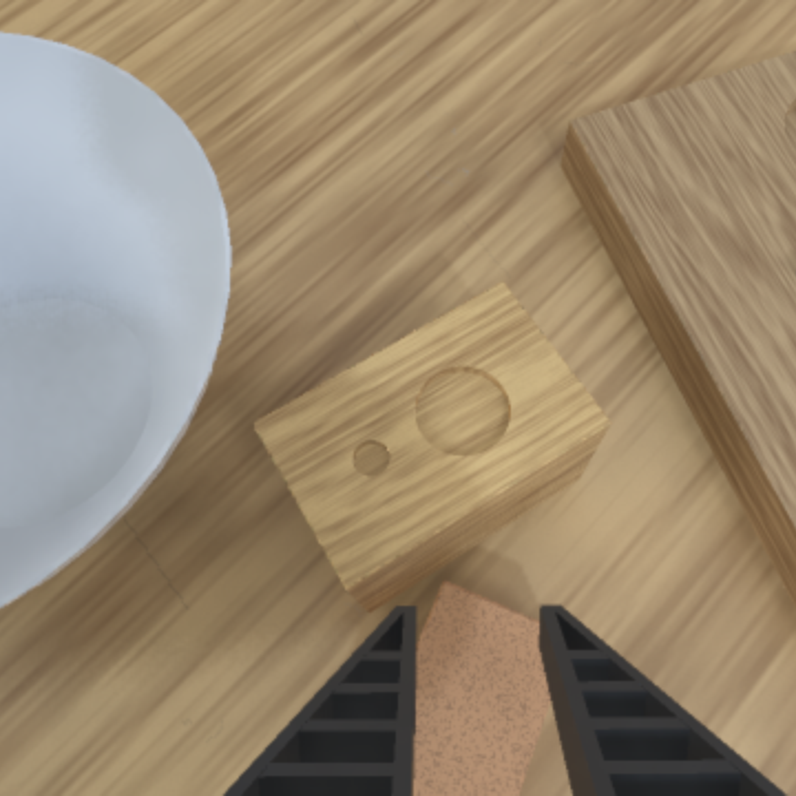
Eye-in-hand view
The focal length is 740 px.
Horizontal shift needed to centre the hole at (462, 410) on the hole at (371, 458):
3cm
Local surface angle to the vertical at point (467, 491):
90 deg
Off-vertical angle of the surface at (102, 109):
27 deg
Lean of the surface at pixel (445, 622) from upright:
90 deg
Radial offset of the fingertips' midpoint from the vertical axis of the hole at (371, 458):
5cm
